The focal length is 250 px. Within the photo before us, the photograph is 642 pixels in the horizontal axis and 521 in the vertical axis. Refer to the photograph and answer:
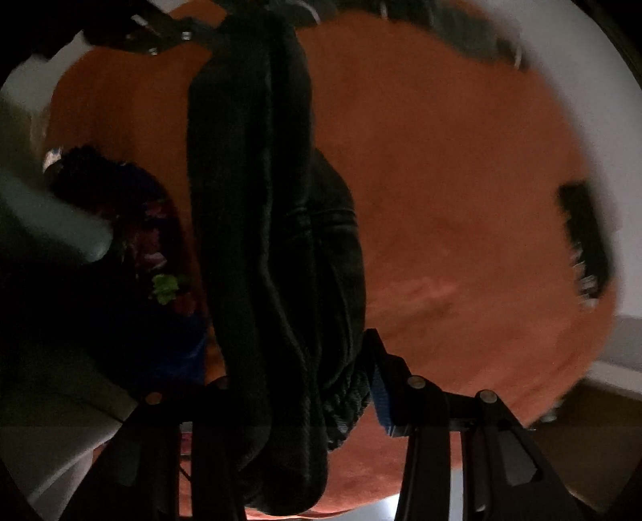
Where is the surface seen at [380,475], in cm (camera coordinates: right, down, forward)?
(10.6, 36.5, 31.3)

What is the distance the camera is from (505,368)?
0.319 metres

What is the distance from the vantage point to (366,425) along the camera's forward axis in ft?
1.012

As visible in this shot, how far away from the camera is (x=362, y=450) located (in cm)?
31.0

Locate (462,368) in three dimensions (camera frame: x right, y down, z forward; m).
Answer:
(0.220, 0.153, 0.315)

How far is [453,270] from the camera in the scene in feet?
0.963

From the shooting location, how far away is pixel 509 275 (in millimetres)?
298

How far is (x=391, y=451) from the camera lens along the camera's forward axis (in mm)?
311

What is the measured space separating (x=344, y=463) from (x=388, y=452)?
0.239ft

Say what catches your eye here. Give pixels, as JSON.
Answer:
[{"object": "black garment", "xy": [257, 200]}, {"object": "orange cover", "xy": [461, 200]}]

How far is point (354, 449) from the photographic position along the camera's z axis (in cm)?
31.0

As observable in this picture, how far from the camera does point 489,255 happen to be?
29.1cm
